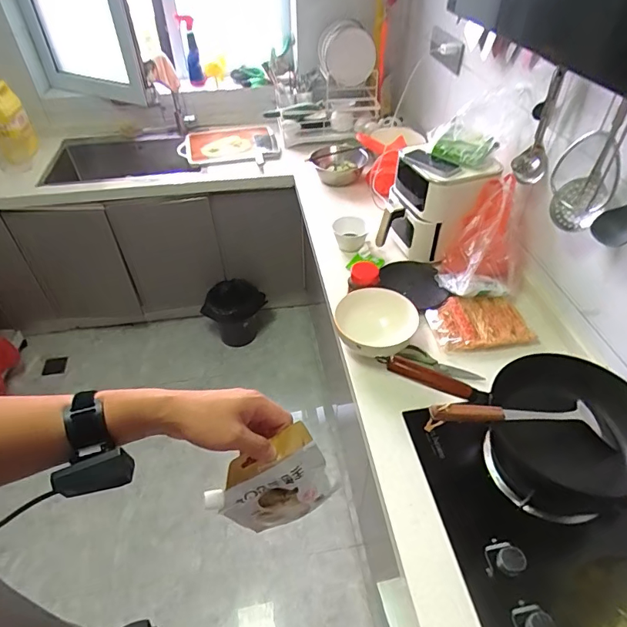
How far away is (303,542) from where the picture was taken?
1.556 meters

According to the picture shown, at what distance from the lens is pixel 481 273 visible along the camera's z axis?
1.282 metres

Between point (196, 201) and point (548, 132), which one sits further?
point (196, 201)

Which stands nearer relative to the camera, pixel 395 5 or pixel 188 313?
pixel 395 5

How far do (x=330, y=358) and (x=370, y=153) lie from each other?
0.939 meters

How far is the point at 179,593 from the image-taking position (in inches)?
58.40

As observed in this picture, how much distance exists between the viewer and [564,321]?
1145 mm

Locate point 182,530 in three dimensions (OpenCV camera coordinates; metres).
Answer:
(-0.472, 0.780, 1.611)

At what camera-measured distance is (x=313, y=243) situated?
2063 mm

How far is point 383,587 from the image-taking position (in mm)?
1452

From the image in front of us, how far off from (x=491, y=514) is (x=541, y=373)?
331 millimetres

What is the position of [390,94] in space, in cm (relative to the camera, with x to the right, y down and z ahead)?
(35.8, -102.3, 209.3)

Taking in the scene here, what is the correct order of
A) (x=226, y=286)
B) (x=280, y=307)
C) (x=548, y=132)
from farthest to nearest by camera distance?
1. (x=280, y=307)
2. (x=226, y=286)
3. (x=548, y=132)

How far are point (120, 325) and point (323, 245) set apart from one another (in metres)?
1.215

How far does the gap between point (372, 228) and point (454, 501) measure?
0.862 metres

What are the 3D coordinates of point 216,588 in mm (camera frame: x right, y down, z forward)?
(-321, 906, 1475)

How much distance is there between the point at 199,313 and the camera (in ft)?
7.763

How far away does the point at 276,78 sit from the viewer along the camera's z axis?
192.0 cm

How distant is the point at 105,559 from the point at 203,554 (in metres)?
0.368

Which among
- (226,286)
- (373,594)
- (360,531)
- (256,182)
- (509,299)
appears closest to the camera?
(509,299)

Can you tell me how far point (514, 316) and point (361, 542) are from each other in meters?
0.966

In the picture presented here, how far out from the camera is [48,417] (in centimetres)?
45.0

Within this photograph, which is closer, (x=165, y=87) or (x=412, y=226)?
(x=412, y=226)
